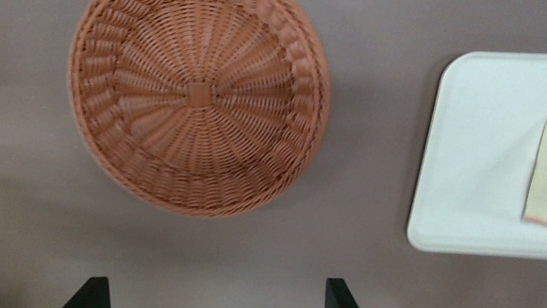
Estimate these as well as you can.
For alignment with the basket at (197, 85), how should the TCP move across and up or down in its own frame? 4.7cm to the left, 10.1cm up
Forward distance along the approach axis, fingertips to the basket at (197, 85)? 29.8cm
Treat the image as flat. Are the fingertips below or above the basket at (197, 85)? below
